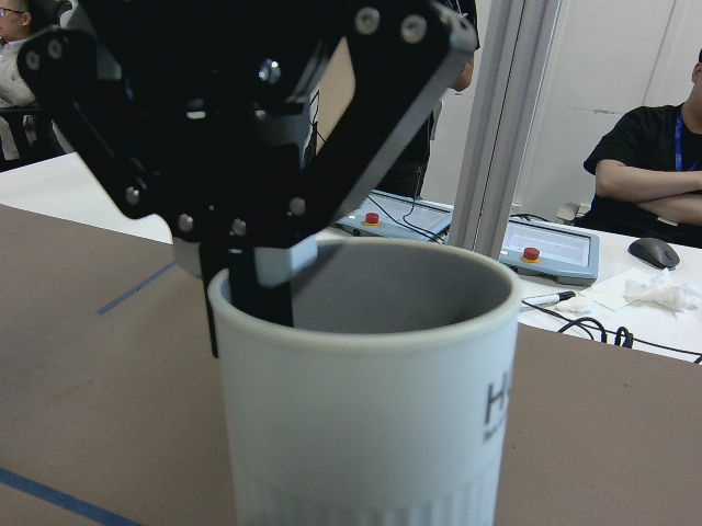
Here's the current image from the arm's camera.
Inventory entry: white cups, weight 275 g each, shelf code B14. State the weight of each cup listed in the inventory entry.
Each cup is listed at 275 g.
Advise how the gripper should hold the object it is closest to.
Grip the rim gently and keep it upright.
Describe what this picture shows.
A black robotic gripper is at the rim of a white cup above a brown surface, with people and control pads with red buttons in the background.
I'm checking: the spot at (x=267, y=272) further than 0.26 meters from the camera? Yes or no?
no
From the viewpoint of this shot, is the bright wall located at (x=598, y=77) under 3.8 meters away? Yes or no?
yes
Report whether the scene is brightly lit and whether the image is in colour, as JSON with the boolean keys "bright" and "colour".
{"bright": true, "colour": true}
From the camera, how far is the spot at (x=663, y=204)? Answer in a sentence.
The spot at (x=663, y=204) sits about 1.47 meters away.
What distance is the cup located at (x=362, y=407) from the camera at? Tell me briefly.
0.11 meters, roughly.
